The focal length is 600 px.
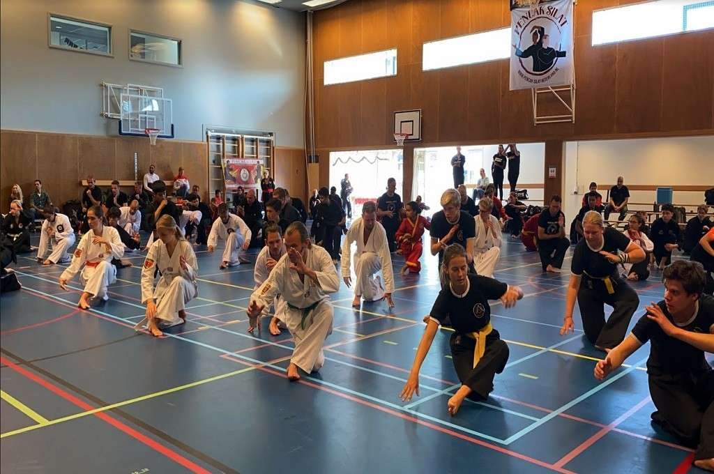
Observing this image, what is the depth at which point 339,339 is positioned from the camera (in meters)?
6.66

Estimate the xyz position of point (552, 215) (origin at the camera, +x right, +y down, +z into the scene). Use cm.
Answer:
(399, -45, 1230)

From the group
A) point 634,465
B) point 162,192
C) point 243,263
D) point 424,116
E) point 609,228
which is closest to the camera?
point 634,465

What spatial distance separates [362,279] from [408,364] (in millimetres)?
2960

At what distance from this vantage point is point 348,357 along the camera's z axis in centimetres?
596

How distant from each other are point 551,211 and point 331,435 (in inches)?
371

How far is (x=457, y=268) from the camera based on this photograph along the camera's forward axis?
14.5 feet

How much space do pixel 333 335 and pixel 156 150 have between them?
1689 centimetres

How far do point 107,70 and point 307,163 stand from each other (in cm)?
915

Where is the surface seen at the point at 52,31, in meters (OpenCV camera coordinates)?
(-9.45, -6.37, 18.73)

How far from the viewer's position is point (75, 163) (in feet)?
64.4

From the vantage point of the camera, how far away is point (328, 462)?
3684 mm

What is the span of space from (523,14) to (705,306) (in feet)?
49.2

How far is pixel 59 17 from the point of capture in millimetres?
18891

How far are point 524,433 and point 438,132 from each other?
18.4 m

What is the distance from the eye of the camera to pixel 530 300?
8.88 meters

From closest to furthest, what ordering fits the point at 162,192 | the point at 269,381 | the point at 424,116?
the point at 269,381, the point at 162,192, the point at 424,116

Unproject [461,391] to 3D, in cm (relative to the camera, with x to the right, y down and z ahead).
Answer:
(79, 116, 453)

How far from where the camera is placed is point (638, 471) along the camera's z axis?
11.6 ft

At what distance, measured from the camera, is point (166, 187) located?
2198cm

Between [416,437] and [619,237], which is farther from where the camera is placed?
[619,237]

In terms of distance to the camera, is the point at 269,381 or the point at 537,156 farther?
the point at 537,156

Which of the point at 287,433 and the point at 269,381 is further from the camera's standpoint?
the point at 269,381
